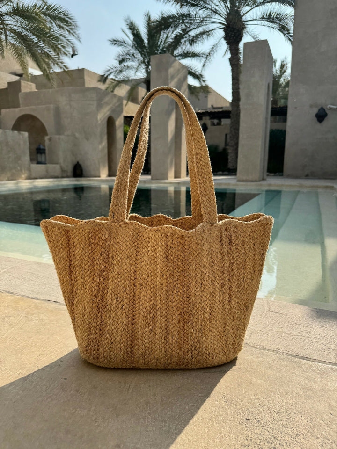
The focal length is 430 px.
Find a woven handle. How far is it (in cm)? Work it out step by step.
Position in the image: (193, 158)
Opposite edges: (126, 220), (178, 90)
Size in the image = √((178 - 126)² + (220 - 90)²) = 140 px
Actual size ≈ 27.0 cm
Depth = focal length × actual size / size in the image = 430 × 27.0 / 140 = 82.9 cm
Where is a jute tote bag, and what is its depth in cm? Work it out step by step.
Position in the image: (160, 267)
Opposite edges: (148, 367), (181, 94)
Size in the image = √((181 - 148)² + (367 - 94)²) = 275 px
Actual size ≈ 52.9 cm
Depth = focal length × actual size / size in the image = 430 × 52.9 / 275 = 82.7 cm
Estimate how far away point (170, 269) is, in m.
0.819
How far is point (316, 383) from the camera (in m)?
0.818
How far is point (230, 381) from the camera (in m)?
0.821
